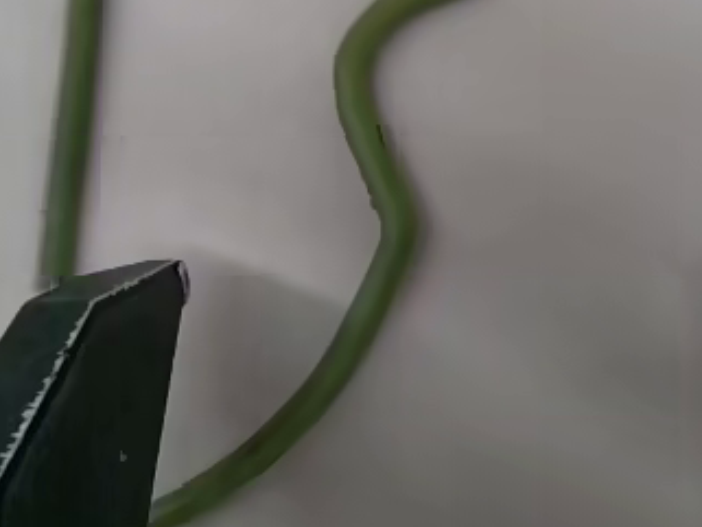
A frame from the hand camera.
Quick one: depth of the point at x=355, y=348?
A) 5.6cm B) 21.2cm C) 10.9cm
C)
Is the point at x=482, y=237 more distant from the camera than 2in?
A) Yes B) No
A)
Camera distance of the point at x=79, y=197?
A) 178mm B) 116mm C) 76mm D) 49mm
B)
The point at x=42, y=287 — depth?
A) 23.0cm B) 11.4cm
B)
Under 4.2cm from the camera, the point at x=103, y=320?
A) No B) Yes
A)
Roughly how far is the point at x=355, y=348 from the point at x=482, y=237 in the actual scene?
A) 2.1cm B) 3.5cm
A)
